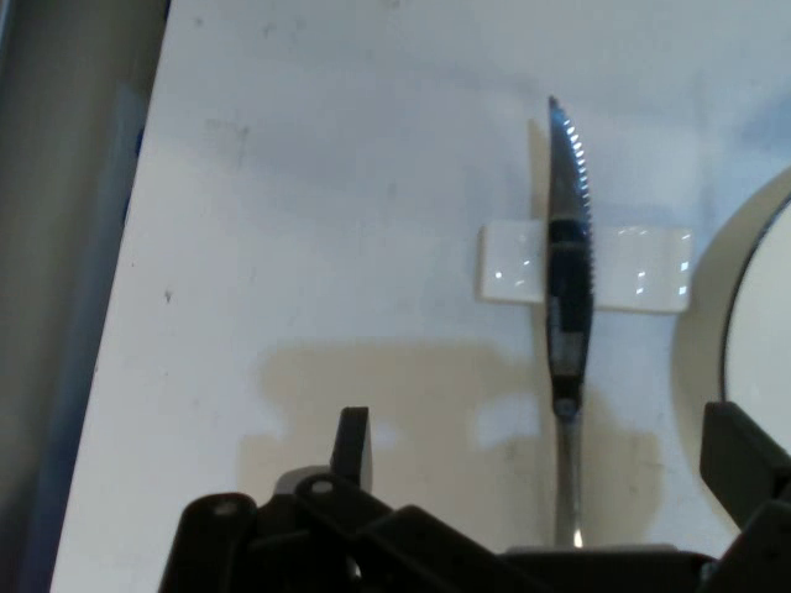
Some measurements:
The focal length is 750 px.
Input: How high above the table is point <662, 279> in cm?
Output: 1.5 centimeters.
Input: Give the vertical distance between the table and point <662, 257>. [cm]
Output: 1.5 centimeters.
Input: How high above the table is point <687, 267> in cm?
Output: 1.5 centimeters.
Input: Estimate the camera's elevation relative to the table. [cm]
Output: 29.8 centimeters.
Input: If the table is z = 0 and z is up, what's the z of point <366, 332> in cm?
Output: 0.0 centimeters.
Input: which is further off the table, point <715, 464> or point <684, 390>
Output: Point <715, 464>.
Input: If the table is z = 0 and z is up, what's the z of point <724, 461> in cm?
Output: 12.8 centimeters.
